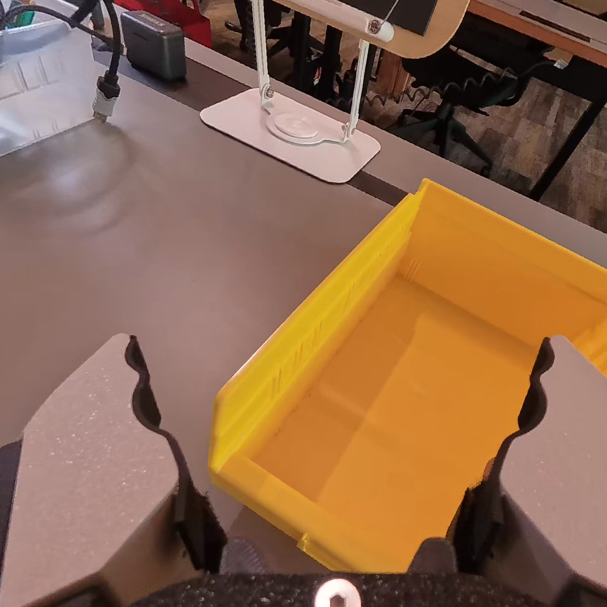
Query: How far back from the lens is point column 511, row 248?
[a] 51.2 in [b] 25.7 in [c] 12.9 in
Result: c
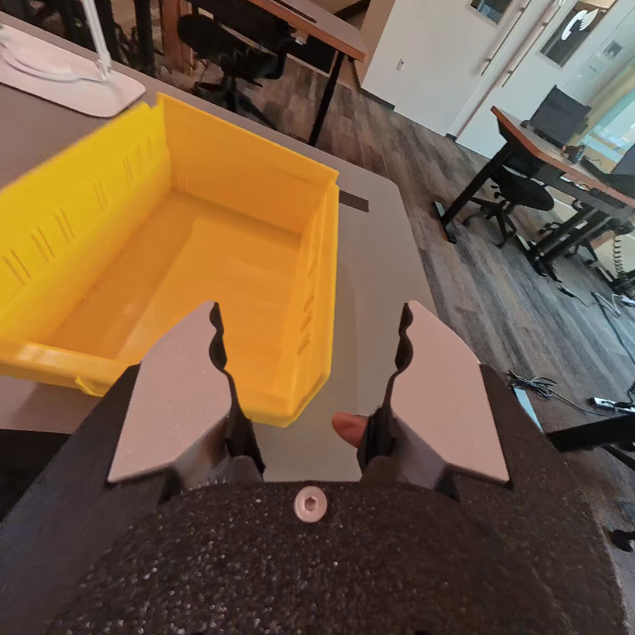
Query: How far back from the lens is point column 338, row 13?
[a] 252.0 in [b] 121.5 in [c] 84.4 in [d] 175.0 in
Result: d
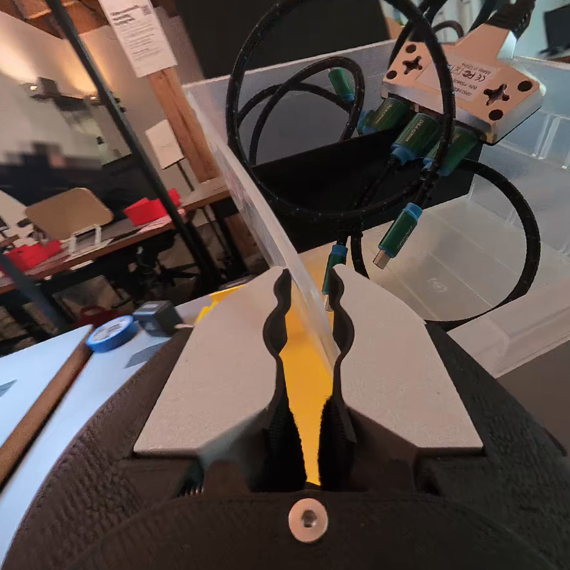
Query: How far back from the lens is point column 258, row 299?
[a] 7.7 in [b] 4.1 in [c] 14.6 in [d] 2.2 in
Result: b
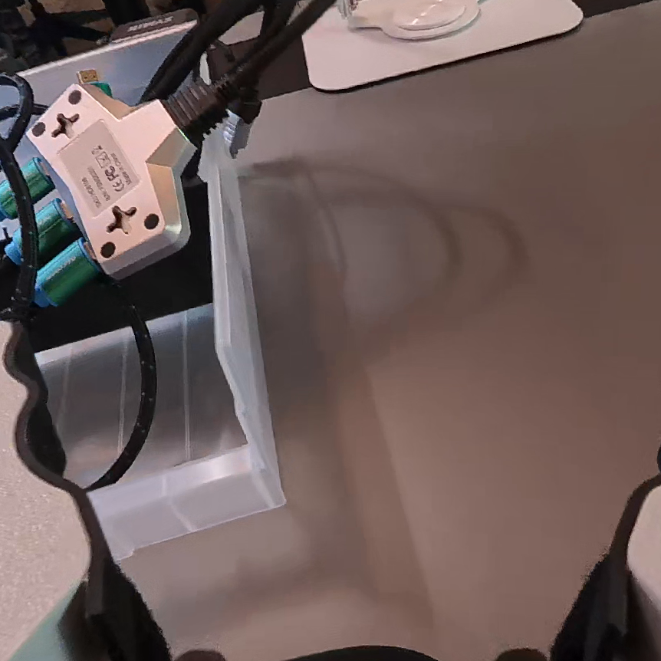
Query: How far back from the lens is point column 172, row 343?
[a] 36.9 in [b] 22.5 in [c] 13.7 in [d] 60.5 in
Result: c
